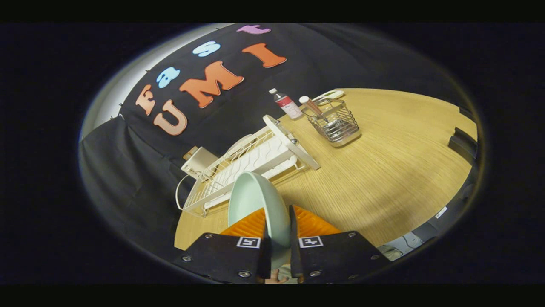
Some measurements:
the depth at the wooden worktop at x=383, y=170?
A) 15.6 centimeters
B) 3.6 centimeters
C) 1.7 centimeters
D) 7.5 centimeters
A
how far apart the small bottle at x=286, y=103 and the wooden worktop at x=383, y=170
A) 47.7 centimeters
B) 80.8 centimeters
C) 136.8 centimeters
A
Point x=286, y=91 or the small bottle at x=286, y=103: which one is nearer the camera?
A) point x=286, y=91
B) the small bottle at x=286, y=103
B
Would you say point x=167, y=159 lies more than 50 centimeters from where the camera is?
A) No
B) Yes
B
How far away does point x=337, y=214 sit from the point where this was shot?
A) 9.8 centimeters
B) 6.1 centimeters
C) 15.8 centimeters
C
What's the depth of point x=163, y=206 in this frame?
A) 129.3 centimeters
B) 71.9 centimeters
B
